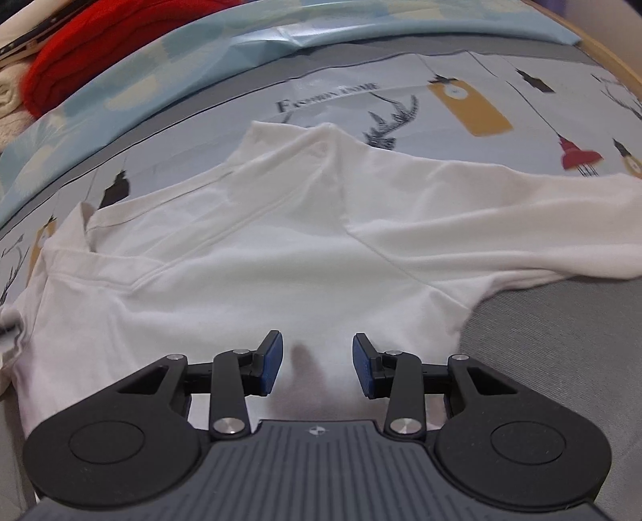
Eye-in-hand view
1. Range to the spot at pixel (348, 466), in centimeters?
roughly 4.6 cm
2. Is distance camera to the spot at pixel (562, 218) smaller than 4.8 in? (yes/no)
no
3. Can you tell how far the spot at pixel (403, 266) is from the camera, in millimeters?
roughly 203 mm
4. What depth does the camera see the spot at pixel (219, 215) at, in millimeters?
roughly 253 mm
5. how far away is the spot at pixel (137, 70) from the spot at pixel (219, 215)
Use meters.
roughly 0.480 m
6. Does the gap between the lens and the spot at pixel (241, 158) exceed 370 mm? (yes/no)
no
